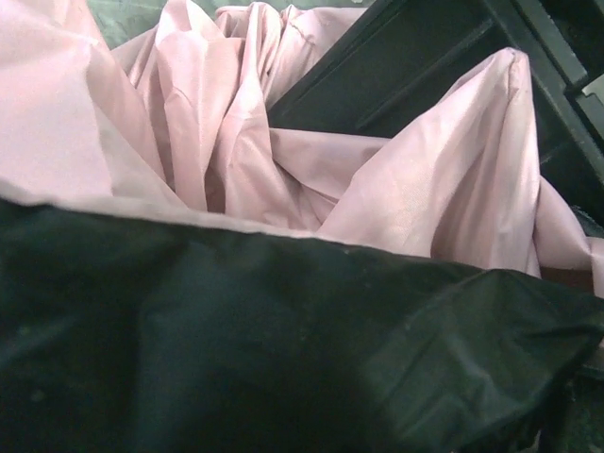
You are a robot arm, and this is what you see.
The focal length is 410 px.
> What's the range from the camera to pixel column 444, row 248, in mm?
Roughly 119 millimetres from the viewpoint.
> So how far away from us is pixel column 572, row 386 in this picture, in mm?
58 millimetres or so.
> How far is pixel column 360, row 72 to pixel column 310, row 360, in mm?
Estimated: 92 millimetres.
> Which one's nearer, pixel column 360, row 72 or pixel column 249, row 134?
The closer one is pixel column 360, row 72.
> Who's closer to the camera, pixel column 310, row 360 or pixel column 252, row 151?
It looks like pixel column 310, row 360 is nearer.
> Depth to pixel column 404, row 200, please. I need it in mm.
Depth: 104 millimetres.
